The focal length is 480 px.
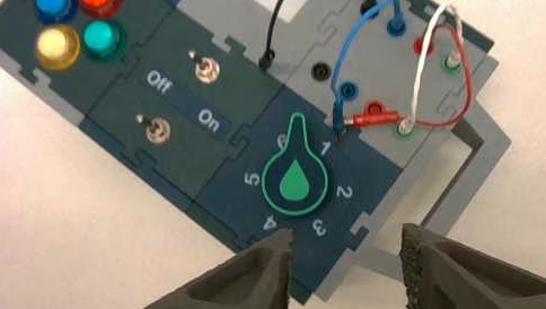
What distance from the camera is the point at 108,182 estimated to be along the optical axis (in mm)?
427

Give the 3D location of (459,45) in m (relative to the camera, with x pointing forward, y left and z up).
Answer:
(0.280, -0.113, 0.066)

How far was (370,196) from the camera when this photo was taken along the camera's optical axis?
0.307 metres

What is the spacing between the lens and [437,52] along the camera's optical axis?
0.316 m

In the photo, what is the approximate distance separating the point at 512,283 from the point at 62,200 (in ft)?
1.345

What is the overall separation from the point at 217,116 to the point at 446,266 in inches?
9.74

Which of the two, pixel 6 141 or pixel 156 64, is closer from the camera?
pixel 156 64

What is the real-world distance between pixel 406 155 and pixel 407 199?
82mm

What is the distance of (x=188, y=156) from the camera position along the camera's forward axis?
33.0cm

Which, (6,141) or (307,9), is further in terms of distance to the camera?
(6,141)

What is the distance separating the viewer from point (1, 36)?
36.5 centimetres

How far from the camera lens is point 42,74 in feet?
1.168

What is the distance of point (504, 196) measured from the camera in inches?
14.72

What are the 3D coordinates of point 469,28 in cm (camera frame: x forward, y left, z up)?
(31.6, -13.4, 8.6)

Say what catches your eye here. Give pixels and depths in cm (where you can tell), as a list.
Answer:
- red wire (468, 82)
- blue wire (368, 15)
- white wire (423, 58)
- knob (294, 178): 29.6 cm
- darker plug (340, 115): 29.6 cm
- blue socket (395, 27): 31.7 cm

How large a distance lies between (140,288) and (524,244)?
0.315 meters

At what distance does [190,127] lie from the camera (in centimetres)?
33.3

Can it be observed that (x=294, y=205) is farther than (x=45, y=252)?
No
